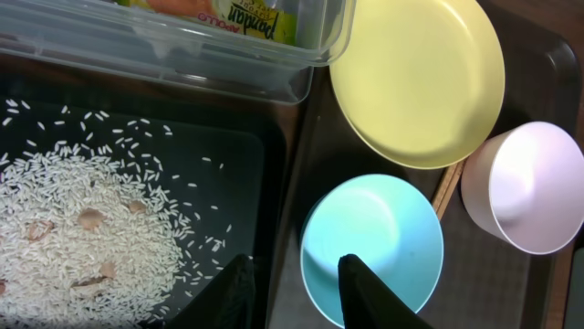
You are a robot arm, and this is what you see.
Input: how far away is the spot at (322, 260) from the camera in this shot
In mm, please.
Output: About 263 mm from the camera.
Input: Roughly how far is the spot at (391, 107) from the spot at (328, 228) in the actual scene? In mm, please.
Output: Roughly 129 mm.
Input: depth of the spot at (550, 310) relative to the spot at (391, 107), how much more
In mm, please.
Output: Approximately 46 mm.
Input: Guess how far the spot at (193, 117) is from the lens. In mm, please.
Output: Estimated at 238 mm.
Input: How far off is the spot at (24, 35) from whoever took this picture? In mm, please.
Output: The camera is 209 mm from the spot at (24, 35).
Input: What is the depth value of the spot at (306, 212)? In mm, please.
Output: Looks like 262 mm.
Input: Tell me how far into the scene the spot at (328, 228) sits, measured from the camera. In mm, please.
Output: About 264 mm from the camera.
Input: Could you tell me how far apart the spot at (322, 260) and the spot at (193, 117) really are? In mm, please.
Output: It comes to 164 mm.
